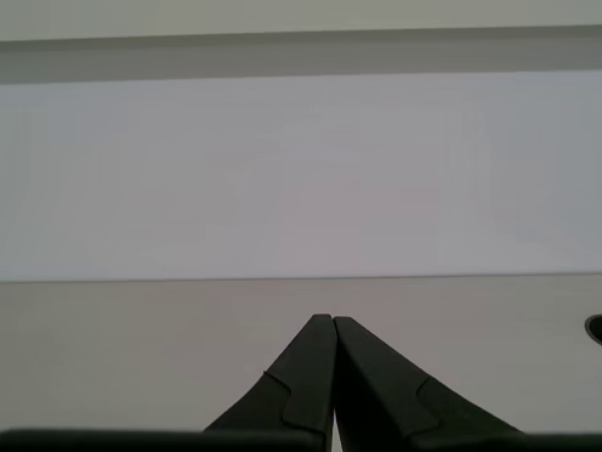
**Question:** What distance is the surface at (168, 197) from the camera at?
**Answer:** That's 490 millimetres.

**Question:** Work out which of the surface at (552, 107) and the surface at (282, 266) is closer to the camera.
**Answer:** Closer: the surface at (552, 107)

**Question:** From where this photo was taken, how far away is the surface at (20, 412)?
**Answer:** It's 366 millimetres away.

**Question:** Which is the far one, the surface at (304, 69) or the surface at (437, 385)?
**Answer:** That would be the surface at (304, 69).

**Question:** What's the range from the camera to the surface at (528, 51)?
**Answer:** 424 millimetres, roughly.

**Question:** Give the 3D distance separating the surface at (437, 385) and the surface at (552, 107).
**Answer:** Best guess: 450 millimetres.

